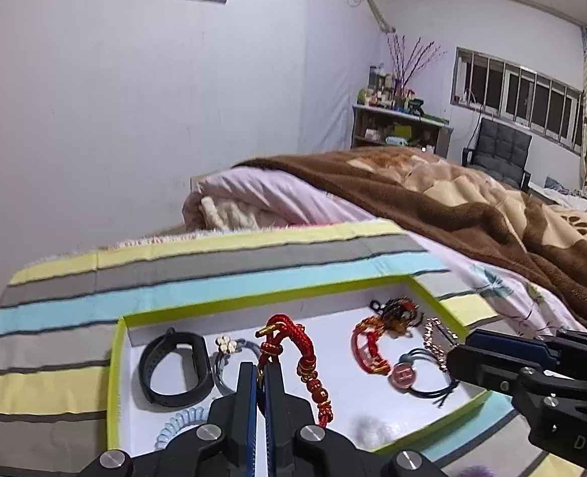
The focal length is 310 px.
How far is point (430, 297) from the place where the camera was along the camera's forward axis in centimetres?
27.9

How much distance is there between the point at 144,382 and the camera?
17.7 cm

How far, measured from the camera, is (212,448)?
64 mm

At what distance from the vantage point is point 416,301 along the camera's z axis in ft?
0.974

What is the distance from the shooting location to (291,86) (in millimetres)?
1707

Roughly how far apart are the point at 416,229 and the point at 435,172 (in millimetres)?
345

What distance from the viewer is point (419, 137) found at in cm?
228.8

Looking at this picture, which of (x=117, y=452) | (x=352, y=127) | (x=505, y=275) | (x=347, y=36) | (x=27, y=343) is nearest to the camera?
(x=117, y=452)

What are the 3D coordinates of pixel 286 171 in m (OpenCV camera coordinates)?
(-0.013, -0.158, 0.716)

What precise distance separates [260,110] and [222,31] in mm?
505

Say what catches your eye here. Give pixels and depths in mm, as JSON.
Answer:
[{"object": "brown blanket", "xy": [494, 220], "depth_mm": 646}, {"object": "dark chair", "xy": [501, 149], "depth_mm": 1938}, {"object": "messy shelf", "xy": [398, 127], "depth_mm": 2362}]

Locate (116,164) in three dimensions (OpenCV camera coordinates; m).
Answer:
(-0.689, -0.323, 1.076)

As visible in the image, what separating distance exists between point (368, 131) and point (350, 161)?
1.705 m

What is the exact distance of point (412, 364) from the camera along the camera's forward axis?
22.3 cm

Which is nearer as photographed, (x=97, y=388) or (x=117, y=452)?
(x=117, y=452)

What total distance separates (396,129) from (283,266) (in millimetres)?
2391

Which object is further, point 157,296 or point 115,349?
point 157,296

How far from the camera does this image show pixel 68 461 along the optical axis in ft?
0.394
